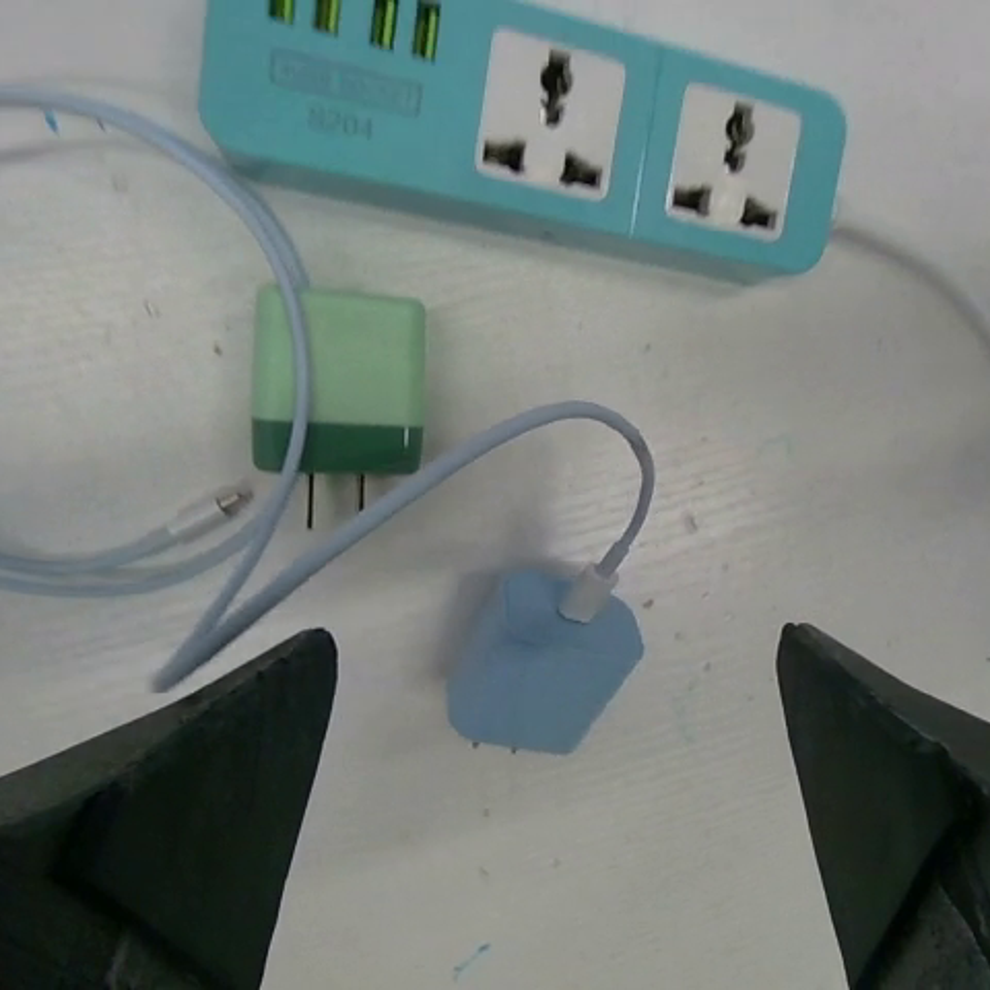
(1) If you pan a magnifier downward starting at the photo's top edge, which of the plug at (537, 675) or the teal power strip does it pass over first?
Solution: the teal power strip
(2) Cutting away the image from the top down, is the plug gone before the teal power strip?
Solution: no
